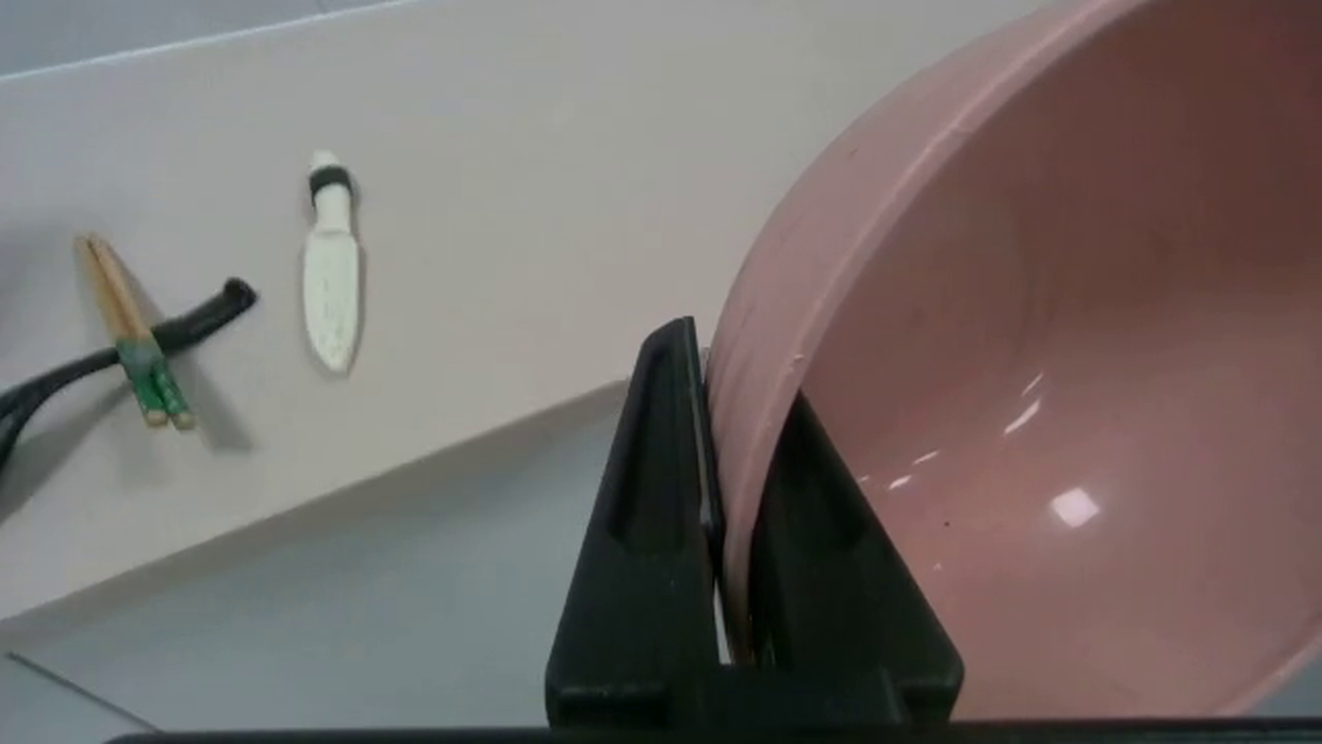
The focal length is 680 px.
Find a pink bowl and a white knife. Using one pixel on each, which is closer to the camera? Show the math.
Pink bowl: at (1025, 292), depth ≈ 14.7 cm
White knife: at (333, 257), depth ≈ 36.2 cm
Depths: 14.7 < 36.2
Closer: pink bowl
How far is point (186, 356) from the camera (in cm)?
31.8
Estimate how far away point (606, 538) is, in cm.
7.5
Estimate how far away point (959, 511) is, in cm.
16.0
